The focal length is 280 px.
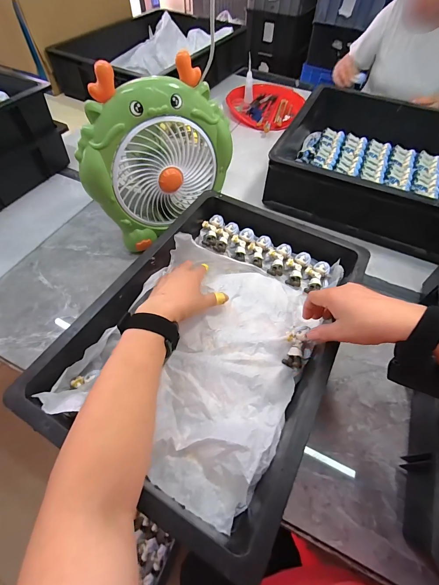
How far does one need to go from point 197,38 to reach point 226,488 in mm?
1373

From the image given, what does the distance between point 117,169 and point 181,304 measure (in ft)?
0.77

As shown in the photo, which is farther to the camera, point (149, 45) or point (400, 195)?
point (149, 45)

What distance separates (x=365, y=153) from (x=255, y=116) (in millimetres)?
332

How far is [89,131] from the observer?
14.70 inches

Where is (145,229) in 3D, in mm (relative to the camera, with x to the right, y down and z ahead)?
(-134, -115, 502)

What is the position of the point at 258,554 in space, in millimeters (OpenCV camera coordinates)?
(34, 227, 241)

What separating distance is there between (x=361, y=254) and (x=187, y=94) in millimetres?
359

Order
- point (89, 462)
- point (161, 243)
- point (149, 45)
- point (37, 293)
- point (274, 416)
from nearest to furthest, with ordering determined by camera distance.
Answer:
point (89, 462), point (274, 416), point (161, 243), point (37, 293), point (149, 45)

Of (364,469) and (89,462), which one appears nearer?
(89,462)

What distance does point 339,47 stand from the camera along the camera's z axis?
1.61m

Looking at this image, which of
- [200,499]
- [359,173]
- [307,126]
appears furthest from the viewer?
[307,126]

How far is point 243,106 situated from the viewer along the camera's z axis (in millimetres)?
849

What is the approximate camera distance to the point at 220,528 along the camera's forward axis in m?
0.29

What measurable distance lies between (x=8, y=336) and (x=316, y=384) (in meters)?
0.46

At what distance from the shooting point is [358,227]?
0.59m

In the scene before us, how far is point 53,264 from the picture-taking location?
1.698 feet

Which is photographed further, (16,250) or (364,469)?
(16,250)

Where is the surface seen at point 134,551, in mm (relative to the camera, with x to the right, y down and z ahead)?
(-66, 202, 216)

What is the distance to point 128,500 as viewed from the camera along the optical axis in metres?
0.23

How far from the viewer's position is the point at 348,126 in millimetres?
747

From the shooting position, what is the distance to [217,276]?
47.3 cm

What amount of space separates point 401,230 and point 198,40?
104.2 centimetres
